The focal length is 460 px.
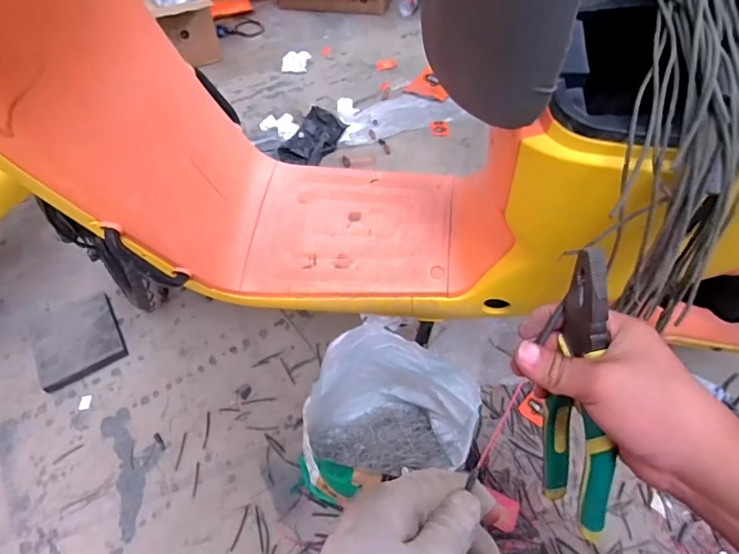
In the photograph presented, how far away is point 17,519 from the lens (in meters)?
0.774

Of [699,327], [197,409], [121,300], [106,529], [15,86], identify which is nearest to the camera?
[15,86]

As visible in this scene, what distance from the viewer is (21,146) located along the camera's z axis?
478 millimetres

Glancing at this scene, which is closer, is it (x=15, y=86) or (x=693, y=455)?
(x=693, y=455)

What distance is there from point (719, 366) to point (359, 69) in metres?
1.403

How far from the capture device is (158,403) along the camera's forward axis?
889mm

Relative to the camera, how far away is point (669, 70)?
1.345 ft

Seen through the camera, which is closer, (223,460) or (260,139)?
(223,460)

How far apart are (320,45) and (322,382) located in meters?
1.545

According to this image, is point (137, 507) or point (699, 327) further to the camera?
point (137, 507)

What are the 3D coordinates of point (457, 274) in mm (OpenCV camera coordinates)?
(135, -4, 704)

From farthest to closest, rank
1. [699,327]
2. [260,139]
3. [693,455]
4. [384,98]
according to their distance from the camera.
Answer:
1. [384,98]
2. [260,139]
3. [699,327]
4. [693,455]

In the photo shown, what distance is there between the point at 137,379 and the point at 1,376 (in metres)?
0.280

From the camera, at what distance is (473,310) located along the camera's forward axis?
2.362 feet

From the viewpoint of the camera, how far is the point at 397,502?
244 millimetres

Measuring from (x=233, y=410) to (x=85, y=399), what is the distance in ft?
0.978

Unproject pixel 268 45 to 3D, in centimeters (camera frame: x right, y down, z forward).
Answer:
(-40.1, -91.6, 181.6)

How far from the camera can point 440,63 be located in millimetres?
422

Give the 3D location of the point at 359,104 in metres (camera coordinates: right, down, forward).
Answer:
(-0.034, -0.571, 1.515)

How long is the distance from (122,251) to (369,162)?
0.837 meters

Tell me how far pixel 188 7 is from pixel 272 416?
140.5 cm

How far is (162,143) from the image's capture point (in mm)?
626

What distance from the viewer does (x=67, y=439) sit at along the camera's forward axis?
2.806ft
